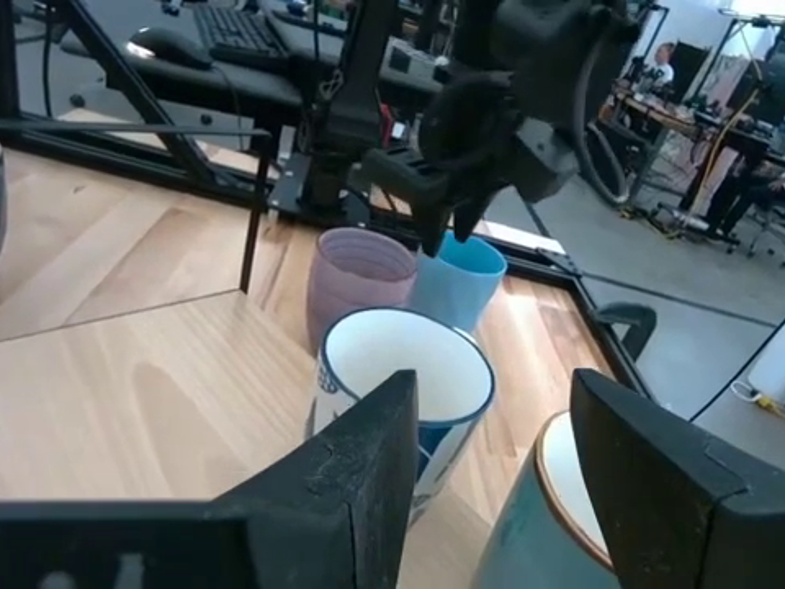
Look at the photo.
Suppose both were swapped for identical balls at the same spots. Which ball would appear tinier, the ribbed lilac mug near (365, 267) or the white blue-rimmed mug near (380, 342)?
The ribbed lilac mug.
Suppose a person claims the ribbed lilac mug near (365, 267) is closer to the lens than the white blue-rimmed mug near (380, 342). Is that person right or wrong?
Wrong.
